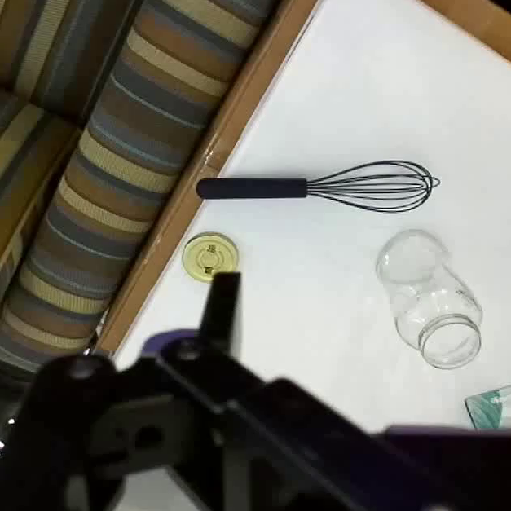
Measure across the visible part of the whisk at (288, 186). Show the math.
True span ≈ 27.4 cm
Edges: (196, 186), (436, 186)
Apparent span = 436 - 196 = 240 px
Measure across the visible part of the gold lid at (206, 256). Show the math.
True span ≈ 6.7 cm
Edges: (184, 266), (234, 245)
Apparent span = sqrt((234 - 184)^2 + (266 - 245)^2) = 54 px
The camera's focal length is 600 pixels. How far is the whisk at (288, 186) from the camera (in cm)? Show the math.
Distance from the camera = focal length * true span / apparent span = 600 * 27.4 / 240 = 68.5 cm
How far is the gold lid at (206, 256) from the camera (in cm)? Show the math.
Distance from the camera = focal length * true span / apparent span = 600 * 6.7 / 54 = 74.4 cm
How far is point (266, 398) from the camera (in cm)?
9.4
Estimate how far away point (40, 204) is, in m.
0.85
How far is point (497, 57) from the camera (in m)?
0.63
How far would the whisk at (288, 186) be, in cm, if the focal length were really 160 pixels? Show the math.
Distance from the camera = focal length * true span / apparent span = 160 * 27.4 / 240 = 18.3 cm
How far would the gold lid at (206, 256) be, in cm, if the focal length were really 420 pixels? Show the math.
Distance from the camera = focal length * true span / apparent span = 420 * 6.7 / 54 = 52.1 cm
